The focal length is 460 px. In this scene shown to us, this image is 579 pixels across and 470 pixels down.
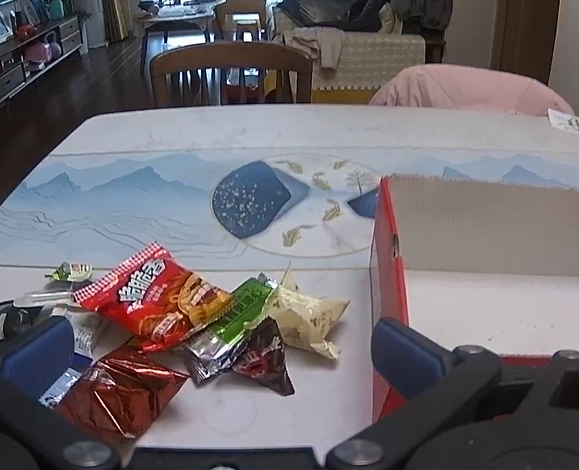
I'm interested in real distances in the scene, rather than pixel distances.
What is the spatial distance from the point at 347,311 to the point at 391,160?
0.327 meters

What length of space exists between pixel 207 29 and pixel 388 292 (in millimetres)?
3732

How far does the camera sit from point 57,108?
2.904 m

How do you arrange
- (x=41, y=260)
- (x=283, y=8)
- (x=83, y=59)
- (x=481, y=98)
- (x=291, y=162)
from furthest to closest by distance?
(x=83, y=59), (x=283, y=8), (x=481, y=98), (x=291, y=162), (x=41, y=260)

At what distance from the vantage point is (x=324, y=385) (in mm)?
364

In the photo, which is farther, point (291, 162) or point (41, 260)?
point (291, 162)

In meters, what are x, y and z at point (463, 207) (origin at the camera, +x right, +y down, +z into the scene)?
(0.173, -0.026, 0.436)

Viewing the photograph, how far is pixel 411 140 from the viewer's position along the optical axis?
743mm

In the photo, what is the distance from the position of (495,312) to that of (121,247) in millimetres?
410

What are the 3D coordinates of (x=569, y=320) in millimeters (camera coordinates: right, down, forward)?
(296, 90, 413)

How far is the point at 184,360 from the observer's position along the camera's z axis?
14.82 inches

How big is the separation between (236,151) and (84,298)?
0.387 m

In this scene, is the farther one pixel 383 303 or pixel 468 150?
pixel 468 150

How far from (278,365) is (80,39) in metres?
4.659

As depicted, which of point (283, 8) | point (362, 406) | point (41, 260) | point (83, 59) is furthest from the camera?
point (83, 59)

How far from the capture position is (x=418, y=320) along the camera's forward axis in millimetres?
421

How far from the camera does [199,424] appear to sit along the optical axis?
1.077 feet

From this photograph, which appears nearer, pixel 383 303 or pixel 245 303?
pixel 383 303

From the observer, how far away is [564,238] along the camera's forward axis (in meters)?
0.442

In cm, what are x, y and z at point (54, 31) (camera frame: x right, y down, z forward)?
(-209.1, -185.1, 349.4)

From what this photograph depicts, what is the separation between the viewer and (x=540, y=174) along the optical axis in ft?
2.195

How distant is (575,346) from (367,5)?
7.568 ft

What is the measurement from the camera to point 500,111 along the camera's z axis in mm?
956
